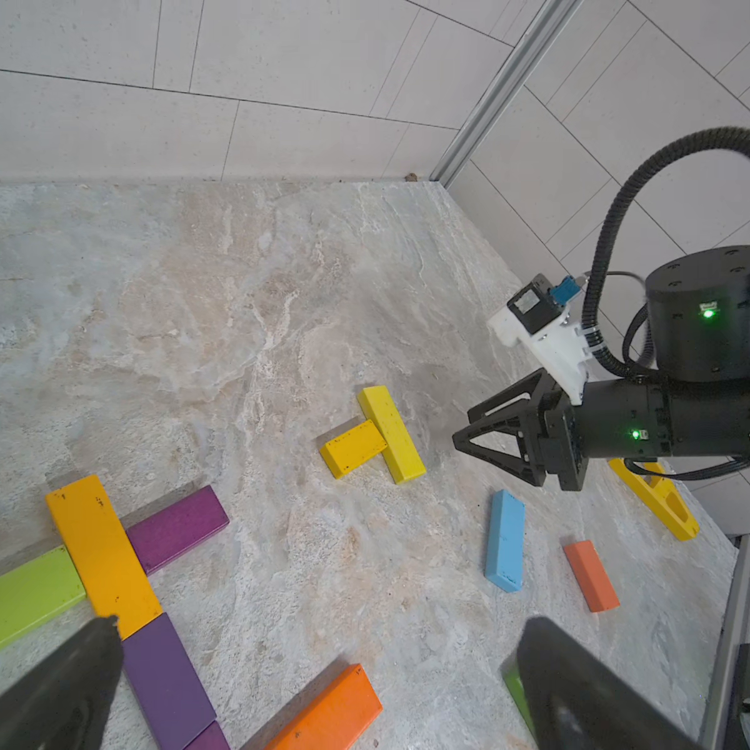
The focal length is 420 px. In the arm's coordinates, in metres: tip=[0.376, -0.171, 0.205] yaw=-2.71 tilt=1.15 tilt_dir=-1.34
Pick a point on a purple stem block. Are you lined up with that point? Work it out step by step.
Purple stem block: at (165, 675)
Spot straight below the gripper: (187, 688)
Error right in the image ~ -0.012 m
Error up in the image ~ 0.005 m
Image right, in the arm's axes = (cos(yaw), sin(yaw)) = (cos(-2.71), sin(-2.71)) = (-0.908, -0.418)
Image up, in the arm's axes = (-sin(yaw), cos(yaw)) = (0.418, -0.908)
Move = error right * image right + error up * image up = -0.012 * (-0.908, -0.418) + 0.005 * (0.418, -0.908) = (0.013, 0.000) m
New position = tip + move = (0.376, -0.171) + (0.013, 0.000) = (0.389, -0.171) m
Distance to move = sqrt(0.013**2 + 0.000**2) = 0.013 m
Lined up (within 0.02 m)? 0.013 < 0.02, so yes
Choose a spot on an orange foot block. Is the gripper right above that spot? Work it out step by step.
Orange foot block: at (325, 711)
Spot straight below the gripper: (187, 688)
Error right in the image ~ 0.083 m
Error up in the image ~ -0.009 m
Image right, in the arm's axes = (cos(yaw), sin(yaw)) = (cos(-2.71), sin(-2.71)) = (-0.908, -0.418)
Image up, in the arm's axes = (-sin(yaw), cos(yaw)) = (0.418, -0.908)
Move = error right * image right + error up * image up = 0.083 * (-0.908, -0.418) + (-0.009) * (0.418, -0.908) = (-0.079, -0.027) m
New position = tip + move = (0.376, -0.171) + (-0.079, -0.027) = (0.297, -0.198) m
Distance to move = sqrt((-0.079)**2 + (-0.027)**2) = 0.083 m
Lined up (within 0.02 m)? 0.083 >= 0.02, so no
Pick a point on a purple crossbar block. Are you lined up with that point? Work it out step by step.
Purple crossbar block: at (178, 529)
Spot straight below the gripper: (187, 688)
Error right in the image ~ -0.020 m
Error up in the image ~ 0.078 m
Image right, in the arm's axes = (cos(yaw), sin(yaw)) = (cos(-2.71), sin(-2.71)) = (-0.908, -0.418)
Image up, in the arm's axes = (-sin(yaw), cos(yaw)) = (0.418, -0.908)
Move = error right * image right + error up * image up = -0.020 * (-0.908, -0.418) + 0.078 * (0.418, -0.908) = (0.051, -0.062) m
New position = tip + move = (0.376, -0.171) + (0.051, -0.062) = (0.427, -0.233) m
Distance to move = sqrt(0.051**2 + (-0.062)**2) = 0.080 m
Lined up (within 0.02 m)? 0.080 >= 0.02, so no
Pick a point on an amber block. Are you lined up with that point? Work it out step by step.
Amber block: at (100, 545)
Spot straight below the gripper: (187, 688)
Error right in the image ~ -0.061 m
Error up in the image ~ 0.062 m
Image right, in the arm's axes = (cos(yaw), sin(yaw)) = (cos(-2.71), sin(-2.71)) = (-0.908, -0.418)
Image up, in the arm's axes = (-sin(yaw), cos(yaw)) = (0.418, -0.908)
Move = error right * image right + error up * image up = -0.061 * (-0.908, -0.418) + 0.062 * (0.418, -0.908) = (0.081, -0.031) m
New position = tip + move = (0.376, -0.171) + (0.081, -0.031) = (0.457, -0.202) m
Distance to move = sqrt(0.081**2 + (-0.031)**2) = 0.087 m
Lined up (within 0.02 m)? 0.087 >= 0.02, so no
